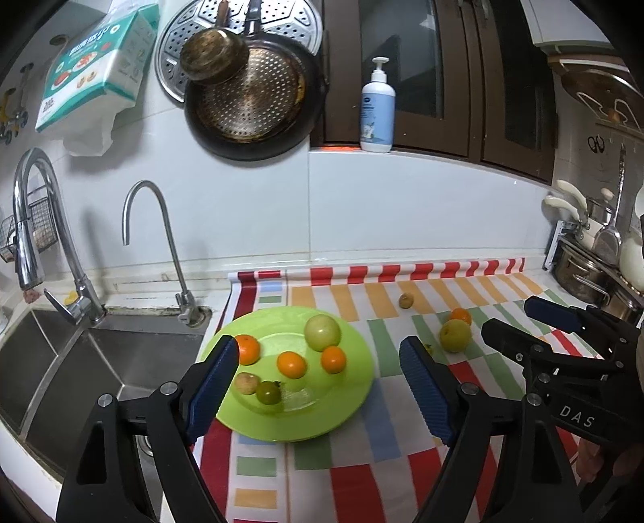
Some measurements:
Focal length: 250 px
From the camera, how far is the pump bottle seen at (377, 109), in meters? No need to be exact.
0.35 meters
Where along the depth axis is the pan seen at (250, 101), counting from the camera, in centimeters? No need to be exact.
28 centimeters
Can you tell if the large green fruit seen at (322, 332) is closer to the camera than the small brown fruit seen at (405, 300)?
yes
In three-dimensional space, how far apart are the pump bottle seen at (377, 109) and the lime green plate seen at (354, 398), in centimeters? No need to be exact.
43 centimeters
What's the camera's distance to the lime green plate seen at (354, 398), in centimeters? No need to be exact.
24 centimeters
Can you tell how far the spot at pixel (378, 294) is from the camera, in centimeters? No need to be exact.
45 centimeters
